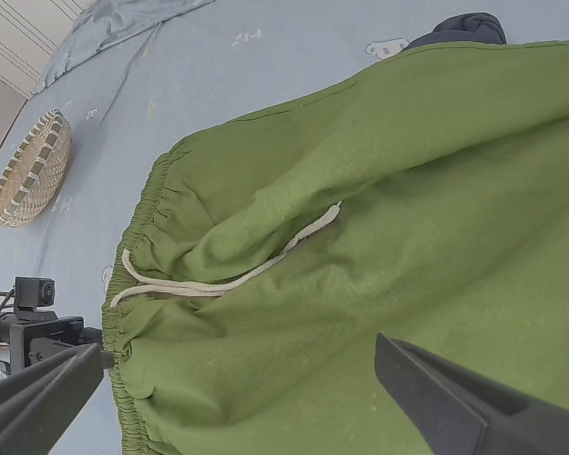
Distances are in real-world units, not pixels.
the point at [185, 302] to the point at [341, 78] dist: 0.29 metres
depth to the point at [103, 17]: 0.67 metres
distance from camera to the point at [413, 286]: 0.18 metres
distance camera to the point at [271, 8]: 0.42 metres
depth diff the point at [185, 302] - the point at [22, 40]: -0.88 metres
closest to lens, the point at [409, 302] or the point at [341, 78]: the point at [409, 302]
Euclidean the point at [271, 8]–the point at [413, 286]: 0.48 metres
